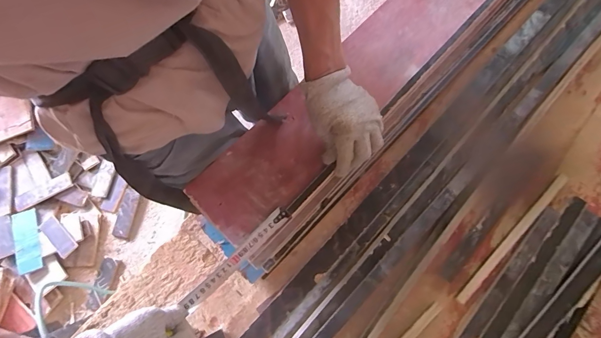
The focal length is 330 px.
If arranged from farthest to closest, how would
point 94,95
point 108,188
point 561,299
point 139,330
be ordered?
point 108,188
point 561,299
point 139,330
point 94,95

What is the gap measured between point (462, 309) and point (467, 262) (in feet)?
0.244

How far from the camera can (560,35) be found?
64.7 centimetres

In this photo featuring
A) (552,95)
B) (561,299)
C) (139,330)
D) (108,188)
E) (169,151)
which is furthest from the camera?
(108,188)

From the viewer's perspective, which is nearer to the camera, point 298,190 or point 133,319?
point 133,319

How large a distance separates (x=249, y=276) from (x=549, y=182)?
1.763 feet

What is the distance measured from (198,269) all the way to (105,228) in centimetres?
92.8

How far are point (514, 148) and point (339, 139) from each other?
1.152 feet

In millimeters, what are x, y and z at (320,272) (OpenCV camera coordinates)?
(30, 154, 499)

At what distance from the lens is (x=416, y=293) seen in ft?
1.779

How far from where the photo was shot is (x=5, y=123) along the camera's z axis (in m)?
1.449

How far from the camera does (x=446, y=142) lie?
0.593 m

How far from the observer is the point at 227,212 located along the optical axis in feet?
1.645

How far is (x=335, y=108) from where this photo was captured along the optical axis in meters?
0.444

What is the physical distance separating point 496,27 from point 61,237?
151.9 centimetres

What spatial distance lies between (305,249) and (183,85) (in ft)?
1.172

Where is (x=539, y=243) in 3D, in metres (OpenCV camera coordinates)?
(0.390, 0.122, 0.547)

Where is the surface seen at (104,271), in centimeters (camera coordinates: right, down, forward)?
(-73.3, 38.4, 125.3)

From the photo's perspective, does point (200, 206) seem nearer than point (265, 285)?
Yes

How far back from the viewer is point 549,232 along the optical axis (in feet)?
1.802

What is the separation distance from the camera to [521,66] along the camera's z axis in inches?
25.23

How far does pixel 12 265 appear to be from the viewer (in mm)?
1254

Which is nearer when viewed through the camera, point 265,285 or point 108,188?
point 265,285
